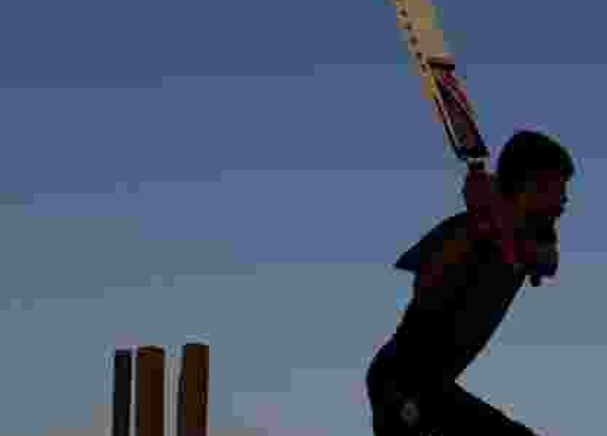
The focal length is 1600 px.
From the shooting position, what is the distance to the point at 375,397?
6.76 m

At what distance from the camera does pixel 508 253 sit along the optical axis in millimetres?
6416

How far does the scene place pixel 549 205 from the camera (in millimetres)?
6729

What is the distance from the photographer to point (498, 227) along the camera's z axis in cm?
643

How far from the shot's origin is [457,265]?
656 centimetres

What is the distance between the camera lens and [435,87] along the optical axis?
698 cm

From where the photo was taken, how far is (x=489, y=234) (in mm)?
6455

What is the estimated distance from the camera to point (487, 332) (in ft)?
21.9
